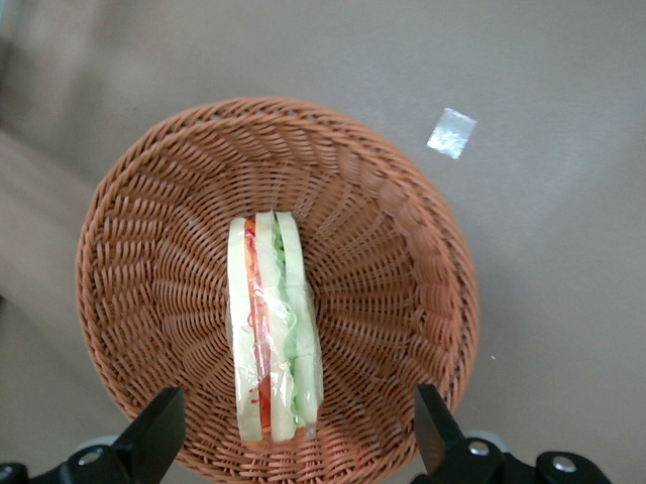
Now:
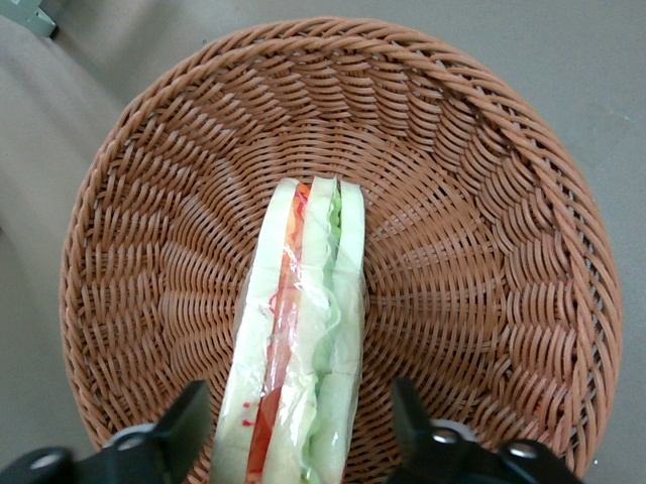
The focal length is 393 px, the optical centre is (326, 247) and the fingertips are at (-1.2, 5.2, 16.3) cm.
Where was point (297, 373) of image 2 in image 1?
[277, 363]
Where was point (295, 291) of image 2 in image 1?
[262, 307]
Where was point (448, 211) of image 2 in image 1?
[359, 214]
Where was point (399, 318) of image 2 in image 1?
[342, 297]
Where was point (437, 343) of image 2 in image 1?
[373, 308]
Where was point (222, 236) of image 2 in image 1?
[197, 266]
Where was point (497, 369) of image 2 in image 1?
[416, 315]
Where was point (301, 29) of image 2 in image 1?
[218, 110]
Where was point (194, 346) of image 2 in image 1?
[199, 352]
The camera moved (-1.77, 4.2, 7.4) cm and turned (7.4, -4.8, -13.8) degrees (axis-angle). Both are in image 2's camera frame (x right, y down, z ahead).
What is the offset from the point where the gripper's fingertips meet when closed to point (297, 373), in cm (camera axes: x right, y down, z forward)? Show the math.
Same point in image 1: (277, 363)
Lens distortion: small
With the camera's turn undone = (277, 363) rotated by (-7.4, 4.8, 13.8) degrees = (275, 407)
Parallax in y = 407 − 373 = 34 px
Pixels from centre = 407 − 247 = 160 px
Depth = (focal length × move down − pixels from centre × move ahead) ÷ parallax = (393 × 4.2 − 160 × 7.4) ÷ 34 = (1650.6 − 1184) ÷ 34 = 466.6 ÷ 34 = 13.7 cm
Right of the camera = (x − centre x) × depth ÷ focal length = (297 − 326) × 13.7 ÷ 393 = -1.0 cm
Down from the camera = (y − centre y) × depth ÷ focal length = (373 − 247) × 13.7 ÷ 393 = 4.4 cm
Offset = (right, down, depth) − fingertips = (-1.0, 4.4, 13.7) − (-1.2, 5.2, 16.3) = (0.2, -0.8, -2.6) cm
If I closed now, would that point be between the fingertips? maybe
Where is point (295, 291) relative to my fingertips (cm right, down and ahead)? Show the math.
Same point in image 1: (262, 307)
Lens distortion: small
With the camera's turn undone = (262, 307) rotated by (-7.4, 4.8, 13.8) degrees = (275, 345)
Parallax in y = 345 − 291 = 54 px
Pixels from centre = 345 − 247 = 98 px
Depth = (focal length × move down − pixels from centre × move ahead) ÷ parallax = (393 × 4.2 − 98 × 7.4) ÷ 54 = (1650.6 − 725.2) ÷ 54 = 925.4 ÷ 54 = 17.1 cm
Right of the camera = (x − centre x) × depth ÷ focal length = (295 − 326) × 17.1 ÷ 393 = -1.3 cm
Down from the camera = (y − centre y) × depth ÷ focal length = (291 − 247) × 17.1 ÷ 393 = 1.9 cm
Offset = (right, down, depth) − fingertips = (-1.3, 1.9, 17.1) − (-1.2, 5.2, 16.3) = (-0.1, -3.3, 0.8) cm
If I closed now, would that point be between the fingertips? no
